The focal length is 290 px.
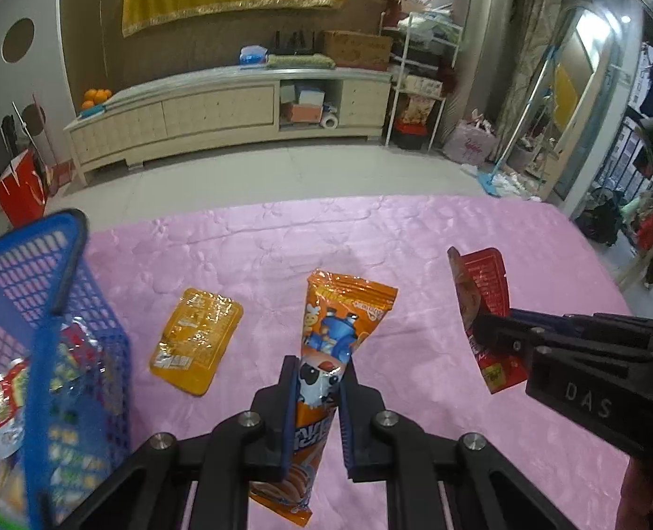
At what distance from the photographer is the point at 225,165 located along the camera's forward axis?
4.127ft

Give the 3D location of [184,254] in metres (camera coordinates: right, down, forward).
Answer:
(-0.155, -0.013, 0.289)

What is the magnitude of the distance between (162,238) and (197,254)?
0.062 m

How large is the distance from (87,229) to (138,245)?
0.180m

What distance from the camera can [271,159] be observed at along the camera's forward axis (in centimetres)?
131.1

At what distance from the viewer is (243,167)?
4.102 ft

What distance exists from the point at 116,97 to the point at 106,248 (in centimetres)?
133.1

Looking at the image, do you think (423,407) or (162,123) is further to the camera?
(162,123)

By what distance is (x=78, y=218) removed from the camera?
134 mm

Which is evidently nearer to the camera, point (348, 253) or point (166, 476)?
point (166, 476)

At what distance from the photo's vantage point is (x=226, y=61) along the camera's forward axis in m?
1.263

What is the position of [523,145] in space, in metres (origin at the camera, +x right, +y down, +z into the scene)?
(1.425, -0.899, 1.596)

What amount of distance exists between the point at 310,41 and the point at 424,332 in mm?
1672

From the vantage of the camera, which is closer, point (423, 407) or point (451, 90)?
point (423, 407)

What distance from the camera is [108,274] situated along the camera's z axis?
259mm

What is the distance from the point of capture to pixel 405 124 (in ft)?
4.735

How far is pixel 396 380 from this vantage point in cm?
21.8

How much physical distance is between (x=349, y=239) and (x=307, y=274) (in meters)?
0.072

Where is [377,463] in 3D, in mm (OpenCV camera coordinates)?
(13, 49, 58)

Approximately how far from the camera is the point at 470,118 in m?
1.419

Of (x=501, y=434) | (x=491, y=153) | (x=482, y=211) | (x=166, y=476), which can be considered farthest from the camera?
(x=491, y=153)

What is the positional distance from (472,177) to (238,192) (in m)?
1.264

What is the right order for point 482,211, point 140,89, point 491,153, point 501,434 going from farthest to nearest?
point 491,153 > point 140,89 > point 482,211 > point 501,434
